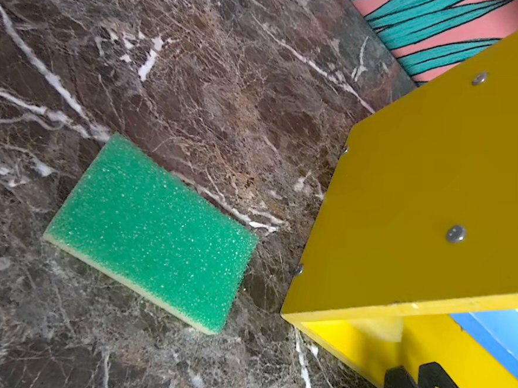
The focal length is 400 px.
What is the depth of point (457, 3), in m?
0.45
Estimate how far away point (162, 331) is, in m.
0.25
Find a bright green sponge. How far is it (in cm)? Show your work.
Pixel: (154, 232)
Edges: (77, 184), (241, 281)
Span in the image = √((241 - 77)² + (281 - 184)²) = 191 px
Real span ≈ 11.3 cm
Depth = focal length × real span / span in the image = 400 × 11.3 / 191 = 23.7 cm
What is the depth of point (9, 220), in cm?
21.4
